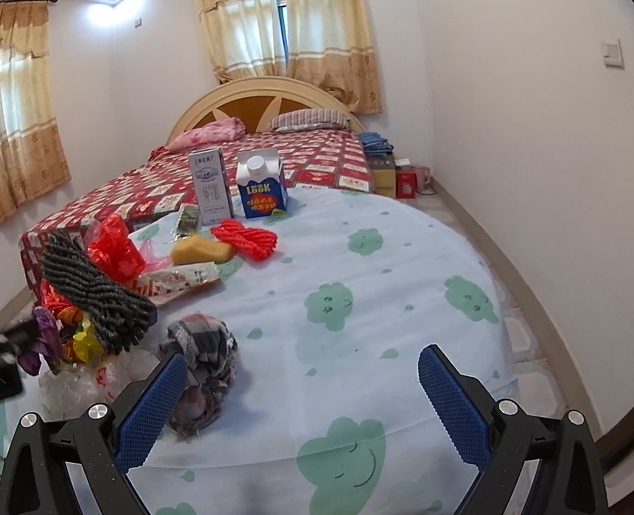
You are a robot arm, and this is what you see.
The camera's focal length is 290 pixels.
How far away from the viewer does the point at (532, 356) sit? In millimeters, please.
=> 845 millimeters
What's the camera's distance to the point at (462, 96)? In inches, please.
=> 59.4 inches
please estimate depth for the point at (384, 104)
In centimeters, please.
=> 223.2 centimeters
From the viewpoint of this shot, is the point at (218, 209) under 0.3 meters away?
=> no
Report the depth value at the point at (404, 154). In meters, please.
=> 2.433 meters
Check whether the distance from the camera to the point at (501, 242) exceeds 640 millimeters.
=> yes
